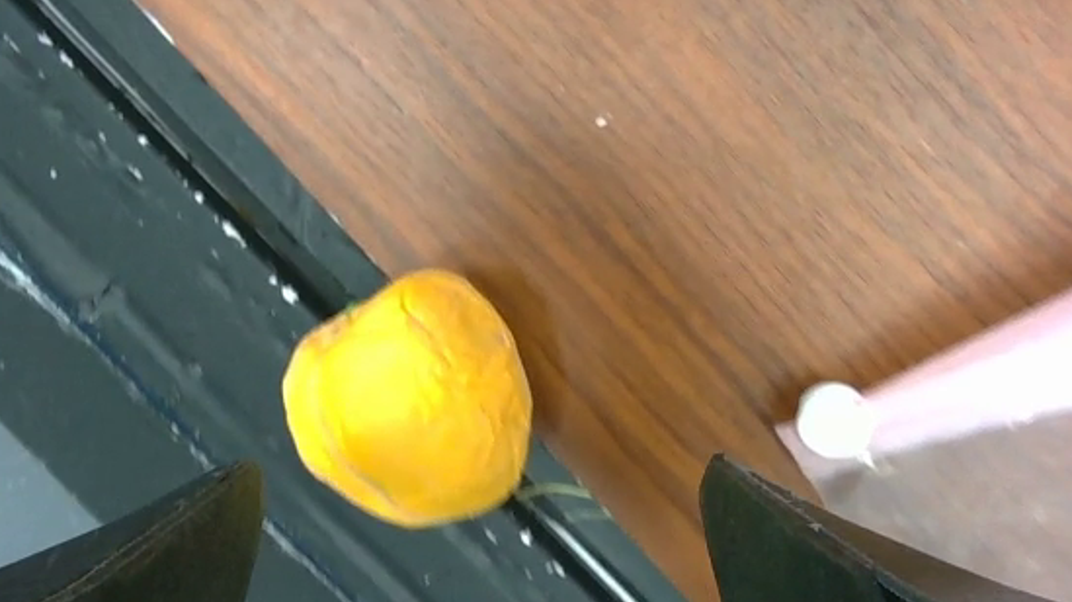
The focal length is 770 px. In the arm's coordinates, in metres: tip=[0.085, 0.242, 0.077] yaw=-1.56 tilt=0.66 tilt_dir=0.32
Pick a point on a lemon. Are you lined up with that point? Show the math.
Lemon: at (407, 395)
Going straight down, the gripper lands at: (506, 435)
Gap right in the image ≈ -0.019 m
Gap up in the image ≈ 0.011 m
Image right, in the arm's axes = (cos(yaw), sin(yaw)) = (cos(-1.56), sin(-1.56)) = (0.011, -1.000)
Image up, in the arm's axes = (-sin(yaw), cos(yaw)) = (1.000, 0.011)
Move = gap right × image right + gap up × image up = -0.019 × (0.011, -1.000) + 0.011 × (1.000, 0.011) = (0.011, 0.019) m
New position = tip + move = (0.085, 0.242) + (0.011, 0.019) = (0.096, 0.261) m
Distance to move = √(0.011² + 0.019²) = 0.022 m
Lined up (within 0.02 m)? 0.022 ≥ 0.02, so no
